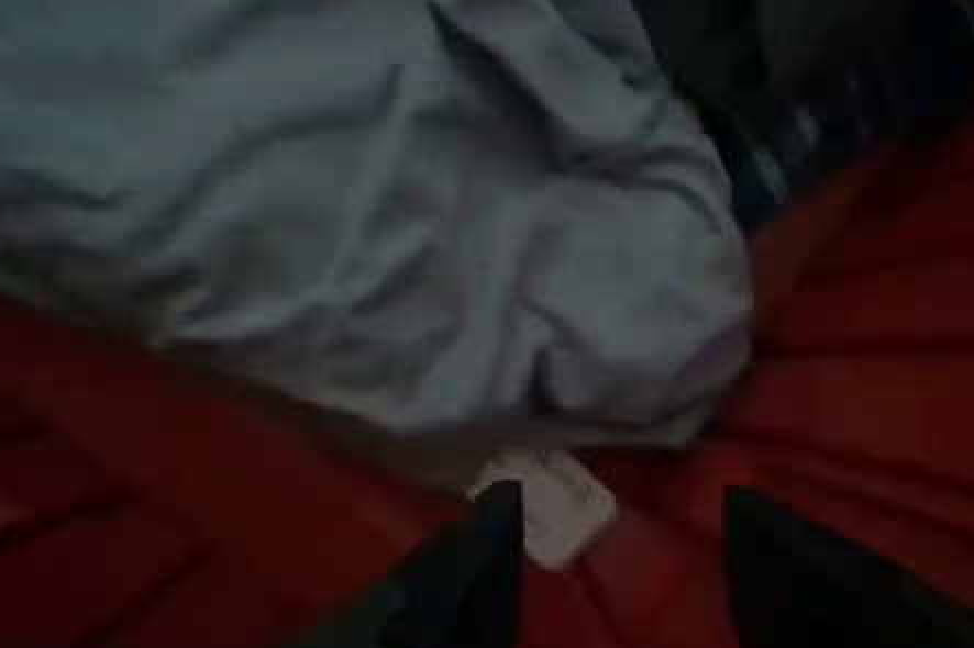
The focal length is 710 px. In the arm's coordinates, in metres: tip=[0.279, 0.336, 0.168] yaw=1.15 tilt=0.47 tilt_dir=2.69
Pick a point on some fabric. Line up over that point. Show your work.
Fabric: at (374, 194)
Where the gripper would land: (594, 498)
Gap right in the picture ~ -0.059 m
Gap up in the picture ~ 0.080 m
Picture right, in the arm's axes = (cos(yaw), sin(yaw)) = (cos(1.15), sin(1.15)) = (0.408, 0.913)
Picture up, in the arm's axes = (-sin(yaw), cos(yaw)) = (-0.913, 0.408)
Move = gap right * picture right + gap up * picture up = -0.059 * (0.408, 0.913) + 0.080 * (-0.913, 0.408) = (-0.097, -0.021) m
Target = tip + move = (0.279, 0.336) + (-0.097, -0.021) = (0.182, 0.315) m
Length of the move = sqrt((-0.097)**2 + (-0.021)**2) = 0.099 m
Lined up already (within 0.02 m)? 0.099 >= 0.02, so no
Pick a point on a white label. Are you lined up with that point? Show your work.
White label: at (566, 501)
Where the gripper would land: (594, 498)
Gap right in the picture ~ -0.009 m
Gap up in the picture ~ -0.002 m
Picture right, in the arm's axes = (cos(yaw), sin(yaw)) = (cos(1.15), sin(1.15)) = (0.408, 0.913)
Picture up, in the arm's axes = (-sin(yaw), cos(yaw)) = (-0.913, 0.408)
Move = gap right * picture right + gap up * picture up = -0.009 * (0.408, 0.913) + (-0.002) * (-0.913, 0.408) = (-0.002, -0.009) m
Target = tip + move = (0.279, 0.336) + (-0.002, -0.009) = (0.277, 0.327) m
Length of the move = sqrt((-0.002)**2 + (-0.009)**2) = 0.009 m
Lined up (within 0.02 m)? 0.009 < 0.02, so yes
